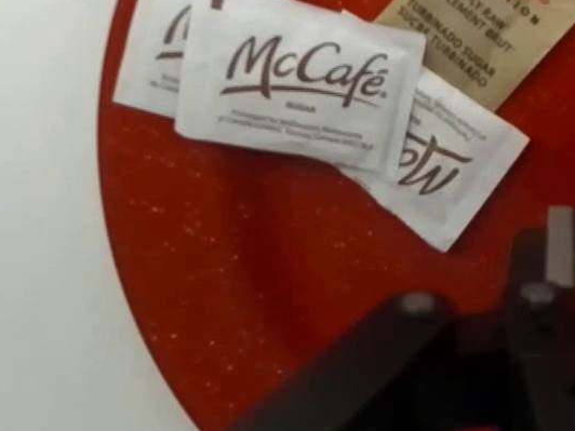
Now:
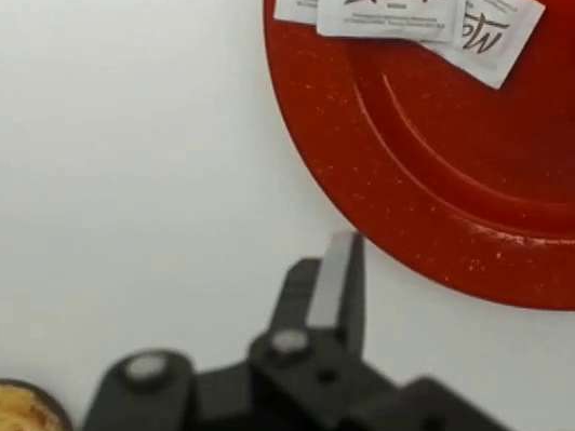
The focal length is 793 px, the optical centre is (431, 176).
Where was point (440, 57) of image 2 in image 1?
[364, 192]
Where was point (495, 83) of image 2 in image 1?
[442, 243]
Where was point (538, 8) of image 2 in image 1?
[519, 139]
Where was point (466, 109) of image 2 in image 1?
[396, 275]
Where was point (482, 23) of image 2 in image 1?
[432, 150]
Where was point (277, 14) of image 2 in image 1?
[118, 95]
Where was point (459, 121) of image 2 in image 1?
[385, 291]
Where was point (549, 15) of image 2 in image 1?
[534, 152]
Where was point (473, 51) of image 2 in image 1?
[414, 190]
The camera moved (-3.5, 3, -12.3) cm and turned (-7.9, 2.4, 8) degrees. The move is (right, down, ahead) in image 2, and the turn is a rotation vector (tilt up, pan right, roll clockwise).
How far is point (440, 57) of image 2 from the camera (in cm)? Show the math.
Match in image 1: (364, 192)
Lens distortion: small
Without the rotation = (364, 192) rotated by (7.9, -2.4, -8) degrees = (325, 94)
Disparity in x = 325 - 440 = -115 px
Pixels from centre = 325 - 431 = -106 px
Depth = (focal length * move right - pixels from centre * move ahead) / disparity = (793 * (-3.5) - (-106) * (-12.3)) / (-115) = (-2775.5 - 1303.8) / (-115) = -4079.3 / (-115) = 35.5 cm
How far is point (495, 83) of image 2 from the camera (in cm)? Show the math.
Match in image 1: (442, 243)
Lens distortion: small
Without the rotation = (442, 243) rotated by (7.9, -2.4, -8) degrees = (410, 134)
Disparity in x = 410 - 495 = -85 px
Pixels from centre = 410 - 431 = -21 px
Depth = (focal length * move right - pixels from centre * move ahead) / disparity = (793 * (-3.5) - (-21) * (-12.3)) / (-85) = (-2775.5 - 258.3) / (-85) = -3033.8 / (-85) = 35.7 cm
